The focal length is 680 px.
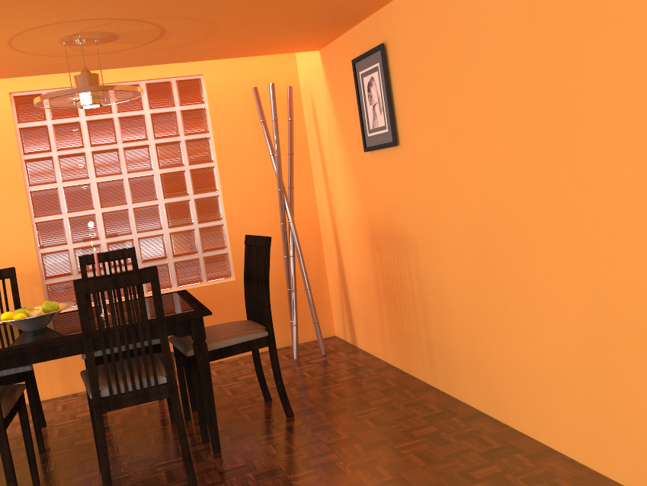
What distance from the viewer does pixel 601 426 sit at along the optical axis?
209 cm

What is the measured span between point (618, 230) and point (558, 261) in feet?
0.94

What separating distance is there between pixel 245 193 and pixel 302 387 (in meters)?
1.30

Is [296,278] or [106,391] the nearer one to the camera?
[106,391]

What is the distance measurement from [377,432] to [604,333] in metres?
1.03

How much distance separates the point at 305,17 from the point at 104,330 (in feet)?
5.13

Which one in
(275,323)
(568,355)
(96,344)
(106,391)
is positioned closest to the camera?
(568,355)

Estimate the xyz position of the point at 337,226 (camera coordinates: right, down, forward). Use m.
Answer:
(0.08, -0.09, 3.97)

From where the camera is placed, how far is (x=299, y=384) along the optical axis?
3420mm

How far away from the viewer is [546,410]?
2336 mm

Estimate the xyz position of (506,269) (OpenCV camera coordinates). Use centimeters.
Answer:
(65, 9, 241)

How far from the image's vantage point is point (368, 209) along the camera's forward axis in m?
3.49

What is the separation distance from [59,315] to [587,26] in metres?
2.40

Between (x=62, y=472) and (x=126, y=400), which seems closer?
(x=126, y=400)

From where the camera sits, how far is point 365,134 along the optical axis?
10.9 feet

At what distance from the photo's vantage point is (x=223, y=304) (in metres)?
4.08

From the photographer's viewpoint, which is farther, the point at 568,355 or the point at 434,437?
the point at 434,437

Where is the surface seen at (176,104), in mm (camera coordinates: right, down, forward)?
(-867, -817, 3937)

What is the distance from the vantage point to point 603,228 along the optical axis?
1927 mm

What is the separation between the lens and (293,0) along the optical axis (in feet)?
8.55

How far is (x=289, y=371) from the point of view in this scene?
12.0ft

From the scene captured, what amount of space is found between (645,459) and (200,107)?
297 centimetres

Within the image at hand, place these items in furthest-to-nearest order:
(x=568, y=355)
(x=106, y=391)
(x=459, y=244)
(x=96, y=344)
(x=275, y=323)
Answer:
1. (x=275, y=323)
2. (x=459, y=244)
3. (x=96, y=344)
4. (x=106, y=391)
5. (x=568, y=355)
